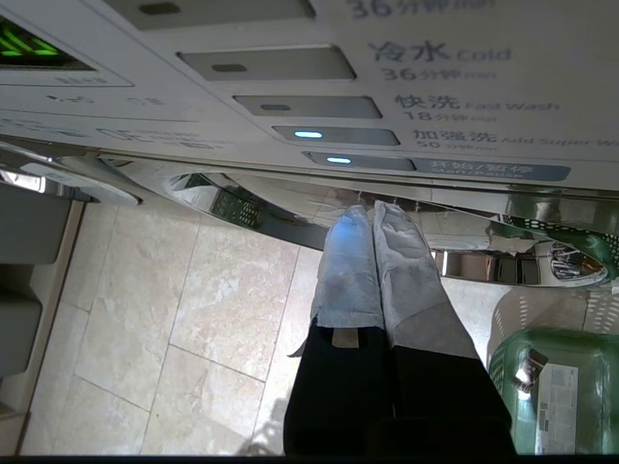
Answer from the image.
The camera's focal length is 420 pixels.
- So how far away from us is pixel (1, 269) in this picture? Answer in metres.
- 1.45 meters
- Which is closer to where the photo was taken from, pixel (196, 369) or pixel (65, 302)?
- pixel (196, 369)
- Judging from the image, how far is pixel (33, 216) from pixel (1, 269)? Answer in metres.
- 0.28 meters
- Find the distance between pixel (7, 245) and the camera. Answer in metres.
- 1.27 meters
